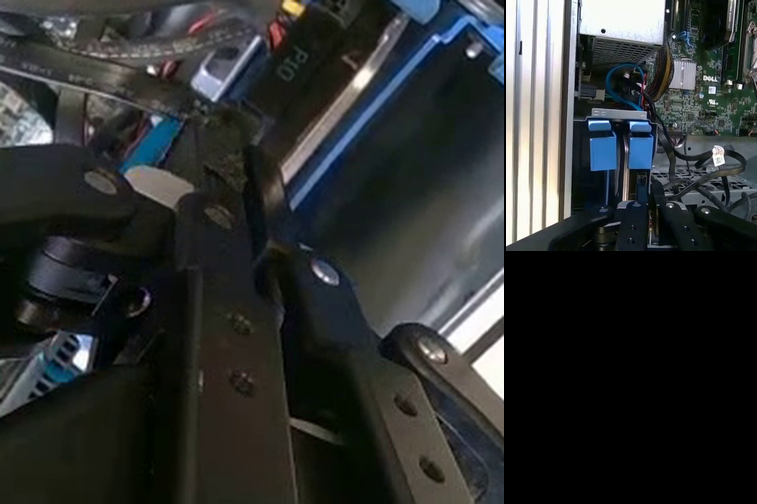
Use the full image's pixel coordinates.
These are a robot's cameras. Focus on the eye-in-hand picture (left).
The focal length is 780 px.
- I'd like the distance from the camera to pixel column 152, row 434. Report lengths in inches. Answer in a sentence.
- The camera is separated from pixel column 152, row 434 by 3.2 in.
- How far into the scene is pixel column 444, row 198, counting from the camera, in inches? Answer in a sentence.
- Relative to the camera, pixel column 444, row 198 sits at a depth of 8.9 in.
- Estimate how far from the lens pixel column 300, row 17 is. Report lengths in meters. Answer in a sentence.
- The depth of pixel column 300, row 17 is 0.147 m.
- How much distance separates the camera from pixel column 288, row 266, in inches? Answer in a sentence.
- Pixel column 288, row 266 appears at a camera distance of 4.9 in.
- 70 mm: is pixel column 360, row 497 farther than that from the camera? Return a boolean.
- true
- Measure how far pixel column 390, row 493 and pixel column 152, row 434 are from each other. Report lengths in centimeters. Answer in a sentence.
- A straight line from pixel column 390, row 493 to pixel column 152, row 434 would be 2.5 cm long.
